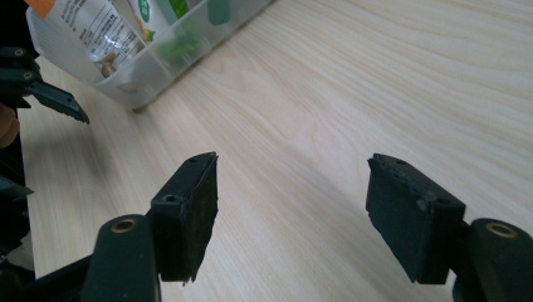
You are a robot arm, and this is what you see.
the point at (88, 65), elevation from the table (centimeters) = 6.3
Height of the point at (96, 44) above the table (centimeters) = 6.5
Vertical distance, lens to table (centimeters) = 17.0
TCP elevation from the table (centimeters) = 7.3
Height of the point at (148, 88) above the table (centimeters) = 1.6
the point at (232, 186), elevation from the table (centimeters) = 0.0
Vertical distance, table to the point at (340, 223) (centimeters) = 0.0
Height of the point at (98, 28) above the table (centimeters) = 6.9
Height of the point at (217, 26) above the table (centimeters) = 2.3
